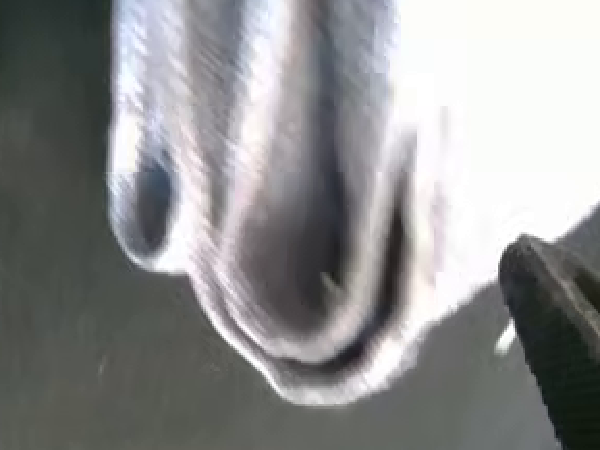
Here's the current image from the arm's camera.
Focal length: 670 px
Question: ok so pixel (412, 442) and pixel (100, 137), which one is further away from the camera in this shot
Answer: Pixel (412, 442).

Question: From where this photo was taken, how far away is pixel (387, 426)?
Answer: 0.325 metres.

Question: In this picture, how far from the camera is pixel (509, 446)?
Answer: 0.445 metres.

